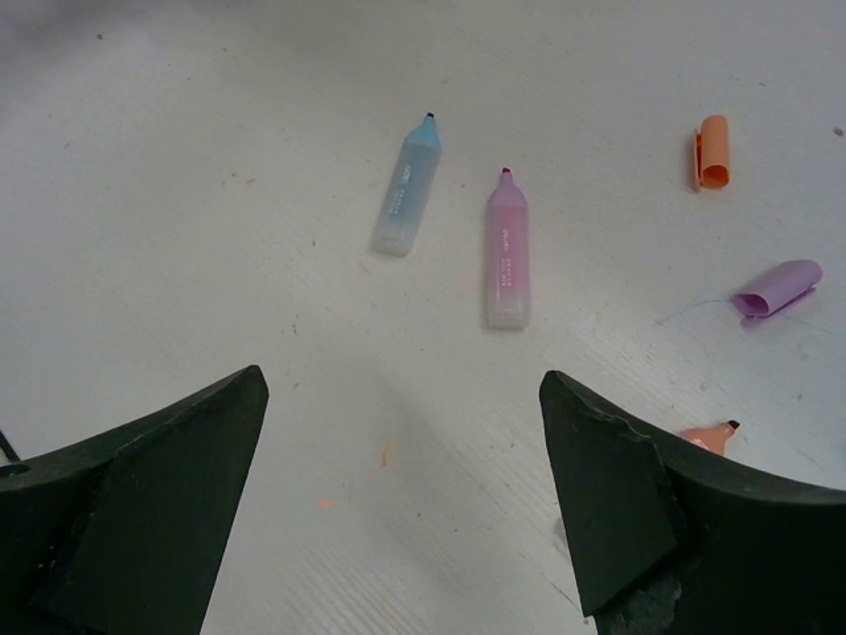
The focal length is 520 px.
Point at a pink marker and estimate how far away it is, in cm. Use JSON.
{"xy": [506, 205], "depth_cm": 30.7}
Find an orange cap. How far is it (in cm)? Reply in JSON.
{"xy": [711, 172], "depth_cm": 31.0}
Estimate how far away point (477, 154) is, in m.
0.335
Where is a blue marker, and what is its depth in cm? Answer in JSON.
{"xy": [413, 177], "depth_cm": 31.8}
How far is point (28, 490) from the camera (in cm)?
6.4
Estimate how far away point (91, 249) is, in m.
0.330
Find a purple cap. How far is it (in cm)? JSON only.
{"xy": [788, 283], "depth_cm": 26.7}
